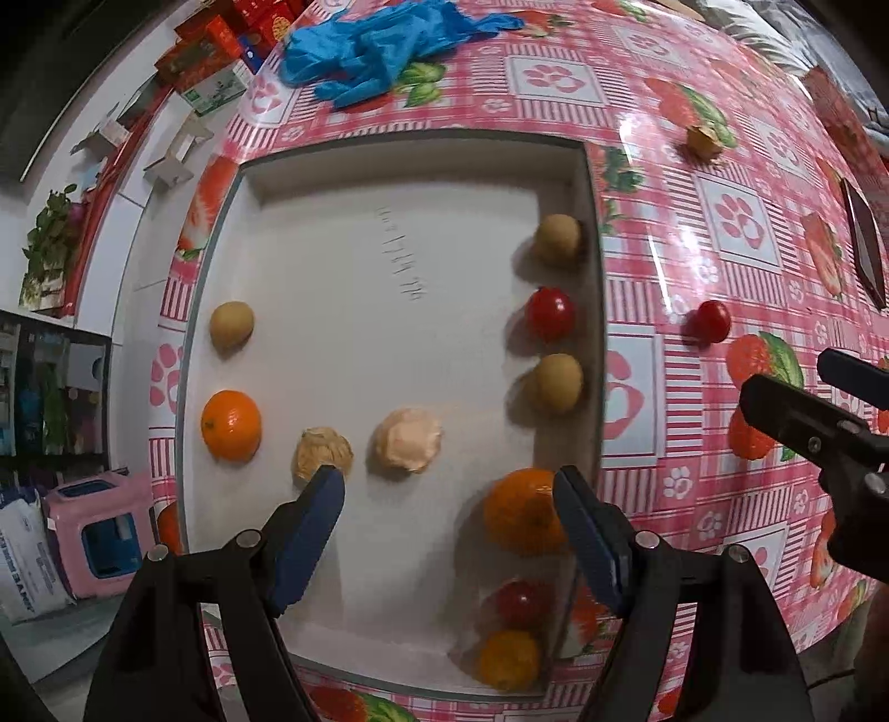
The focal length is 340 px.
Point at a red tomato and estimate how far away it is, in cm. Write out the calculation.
Location: (550, 314)
Opposite edges: (530, 297), (568, 335)
Size in the image = √((568 - 530)² + (335 - 297)²) = 54 px
Real size ≈ 2.5 cm
Depth = focal length · real size / size in the image = 340 · 2.5 / 54 = 15.7 cm
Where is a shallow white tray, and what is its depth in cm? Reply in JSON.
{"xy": [592, 184], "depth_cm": 13.4}
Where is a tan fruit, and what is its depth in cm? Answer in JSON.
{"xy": [556, 239], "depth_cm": 14.6}
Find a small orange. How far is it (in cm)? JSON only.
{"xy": [508, 657], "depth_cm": 12.5}
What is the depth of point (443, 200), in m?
0.176
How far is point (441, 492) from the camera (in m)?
0.163
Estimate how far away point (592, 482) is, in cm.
12.8
